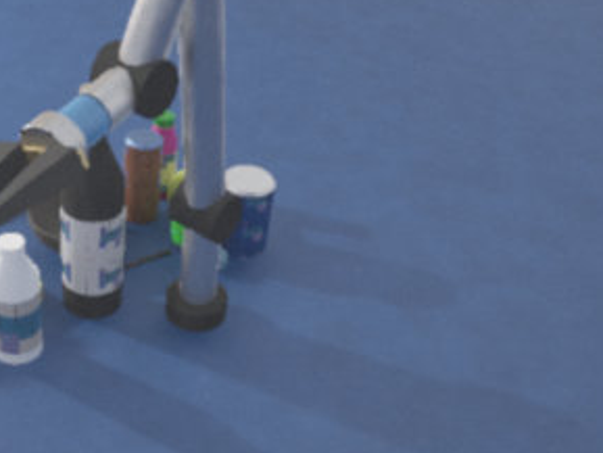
Camera-to-can @ (142, 176) range in m? Round it. Leave out the unit.
Answer: 1.2
When you look at this picture and think about how far things are from the camera, which would you say is nearer, point (245, 99) or point (201, 297)?
Answer: point (201, 297)
From the viewpoint of this shot, is point (230, 328) under 2 m away? Write 1 for yes and 0 for no.
Answer: 1
Find the distance between point (153, 224) and the camera. Answer in m. Round it. Leave out the unit.
Answer: 1.3
From where this photo was taken, how far away is point (207, 201) in m? Round it. Leave out the unit.
Answer: 1.0
